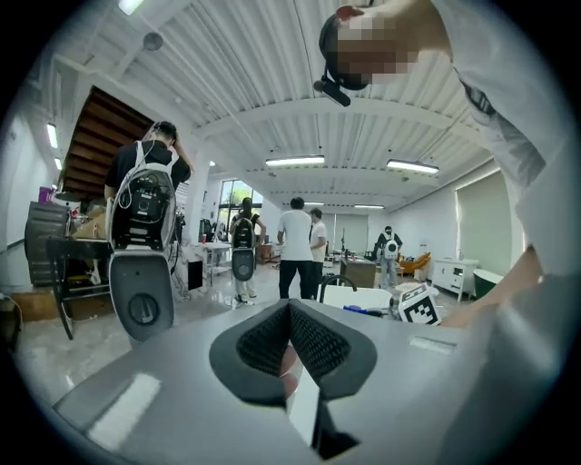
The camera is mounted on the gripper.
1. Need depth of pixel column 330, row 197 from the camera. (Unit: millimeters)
It's roughly 4793mm from the lens.
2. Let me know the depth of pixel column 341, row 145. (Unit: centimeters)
Estimated at 231.7cm.
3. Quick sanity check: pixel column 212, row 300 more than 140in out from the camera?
No
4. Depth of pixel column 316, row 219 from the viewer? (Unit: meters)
Pixel column 316, row 219 sits about 2.357m away.
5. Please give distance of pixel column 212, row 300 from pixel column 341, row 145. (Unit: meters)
The distance is about 3.532m.
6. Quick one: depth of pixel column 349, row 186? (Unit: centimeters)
It's 414.3cm away.
